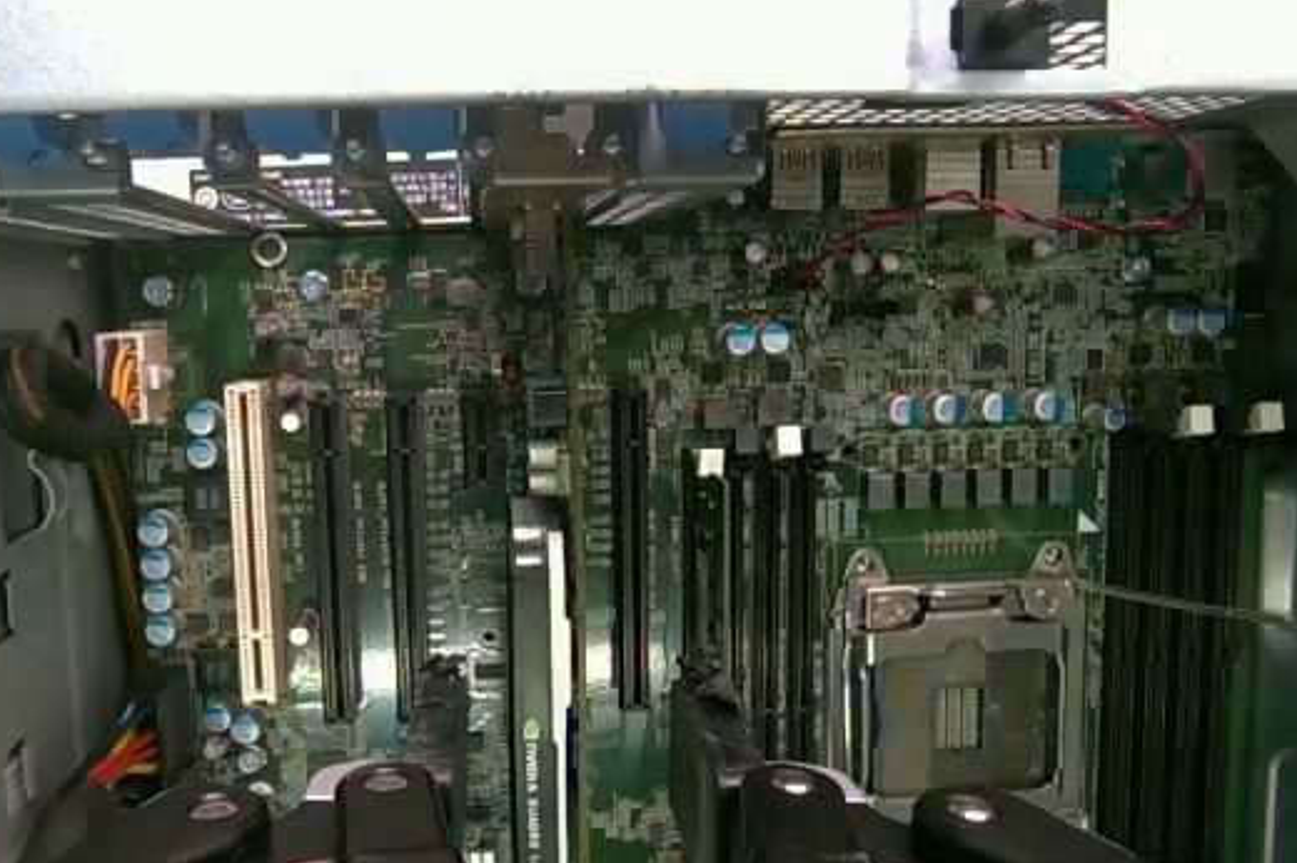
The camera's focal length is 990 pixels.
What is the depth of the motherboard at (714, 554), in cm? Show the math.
Actual span ≈ 27.5 cm
Endpoints: (144, 609), (1118, 516)
Span in pixels = √((1118 − 144)² + (609 − 516)²) = 978 px
Distance = focal length × actual span ÷ span in pixels = 990 × 27.5 ÷ 978 = 27.8 cm
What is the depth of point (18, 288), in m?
0.220
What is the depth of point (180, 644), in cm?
27.0
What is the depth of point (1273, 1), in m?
0.119
